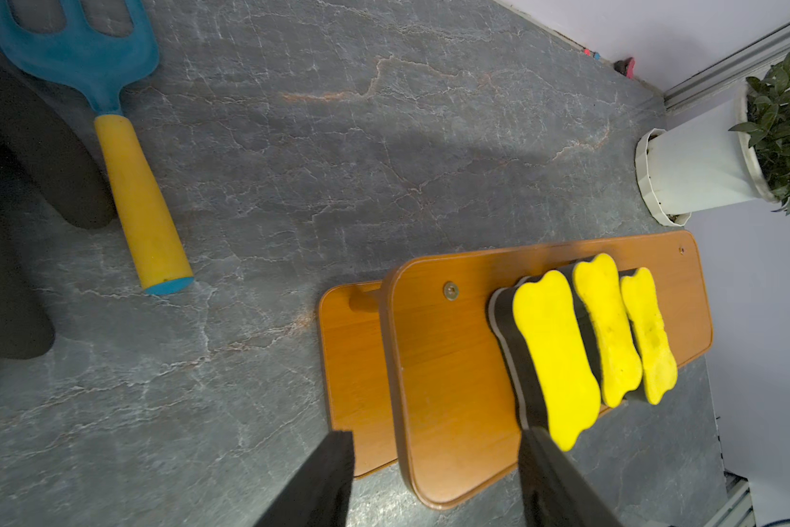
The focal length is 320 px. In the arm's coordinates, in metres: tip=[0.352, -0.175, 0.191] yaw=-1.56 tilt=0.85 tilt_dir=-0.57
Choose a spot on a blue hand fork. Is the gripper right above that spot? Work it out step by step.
Blue hand fork: at (84, 59)
Going straight down, the gripper lands at: (307, 383)
Error right in the picture ≈ -0.143 m
Error up in the picture ≈ 0.183 m
Picture right, in the arm's axes = (cos(yaw), sin(yaw)) = (cos(-1.56), sin(-1.56)) = (0.011, -1.000)
Picture up, in the arm's axes = (-sin(yaw), cos(yaw)) = (1.000, 0.011)
Move = error right × picture right + error up × picture up = -0.143 × (0.011, -1.000) + 0.183 × (1.000, 0.011) = (0.181, 0.145) m
Goal = tip + move = (0.352, -0.175) + (0.181, 0.145) = (0.533, -0.030) m
Length of the move = √(0.181² + 0.145²) = 0.232 m
Lined up (within 0.02 m)? 0.232 ≥ 0.02, so no
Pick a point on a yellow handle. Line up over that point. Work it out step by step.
Yellow handle: at (161, 261)
Going straight down, the gripper lands at: (307, 383)
Error right in the picture ≈ -0.091 m
Error up in the picture ≈ 0.071 m
Picture right, in the arm's axes = (cos(yaw), sin(yaw)) = (cos(-1.56), sin(-1.56)) = (0.011, -1.000)
Picture up, in the arm's axes = (-sin(yaw), cos(yaw)) = (1.000, 0.011)
Move = error right × picture right + error up × picture up = -0.091 × (0.011, -1.000) + 0.071 × (1.000, 0.011) = (0.070, 0.092) m
Goal = tip + move = (0.352, -0.175) + (0.070, 0.092) = (0.422, -0.083) m
Length of the move = √(0.070² + 0.092²) = 0.116 m
Lined up before the move (within 0.02 m)? 0.116 ≥ 0.02, so no
